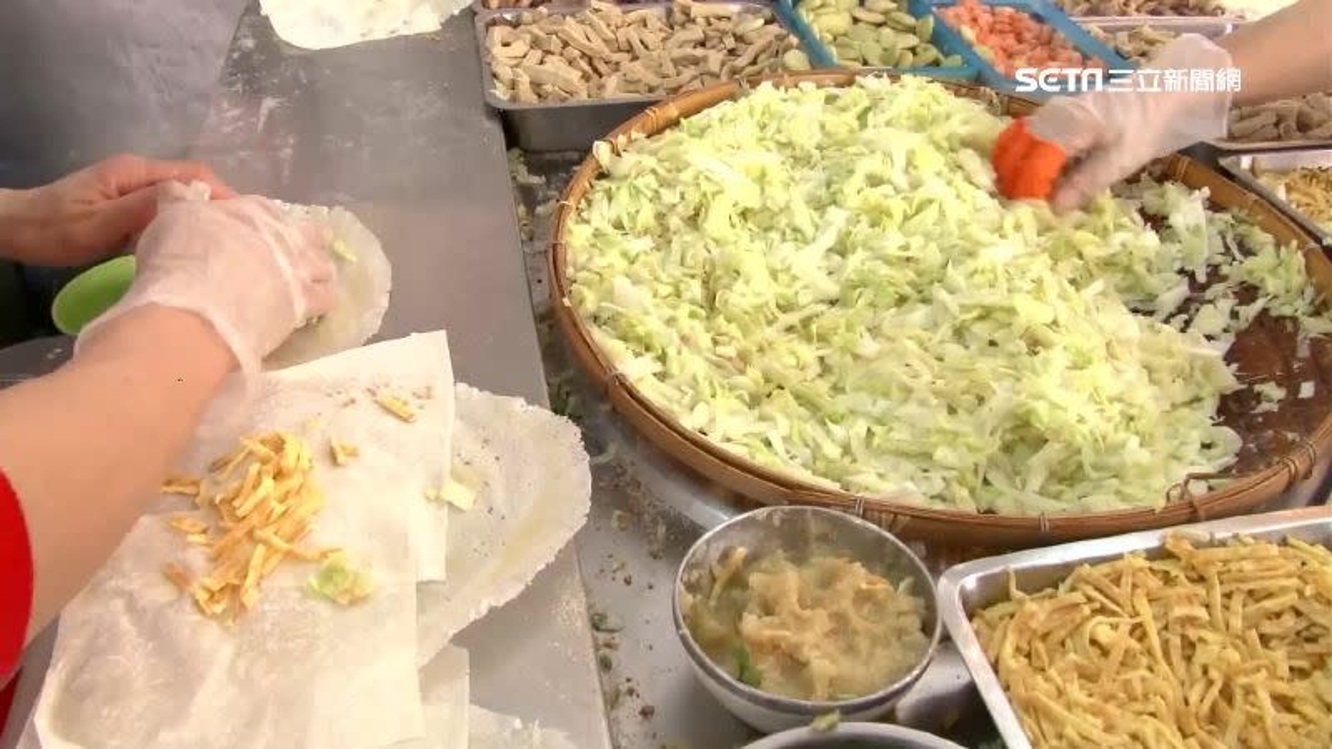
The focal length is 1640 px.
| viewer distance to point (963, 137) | 1.421 m. |
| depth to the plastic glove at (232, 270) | 1.071 m. |
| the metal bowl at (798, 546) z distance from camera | 1.009 m. |
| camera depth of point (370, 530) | 1.005 m. |
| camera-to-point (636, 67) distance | 1.596 m. |
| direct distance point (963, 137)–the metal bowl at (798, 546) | 0.546 m. |
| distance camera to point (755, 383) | 1.194 m. |
